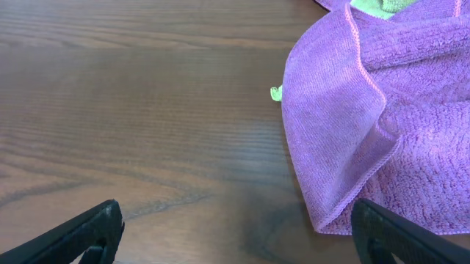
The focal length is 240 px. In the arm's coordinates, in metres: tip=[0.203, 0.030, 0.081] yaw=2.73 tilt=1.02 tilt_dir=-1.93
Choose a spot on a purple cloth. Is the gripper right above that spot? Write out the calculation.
Purple cloth: pixel (391, 92)
Spot straight below the gripper: (243, 250)
Offset right in the picture ≈ 0.135 m
Offset up in the picture ≈ 0.123 m
Picture right, in the arm's axes = (cos(yaw), sin(yaw)) = (cos(2.73), sin(2.73)) = (-0.916, 0.400)
Picture up, in the arm's axes = (-sin(yaw), cos(yaw)) = (-0.400, -0.916)
Move = offset right · picture right + offset up · picture up = 0.135 · (-0.916, 0.400) + 0.123 · (-0.400, -0.916) = (-0.173, -0.059) m
New position = tip + move = (0.203, 0.030) + (-0.173, -0.059) = (0.030, -0.029) m
Distance to move = √((-0.173)² + (-0.059)²) = 0.183 m
Lined up (within 0.02 m)? 0.183 ≥ 0.02, so no
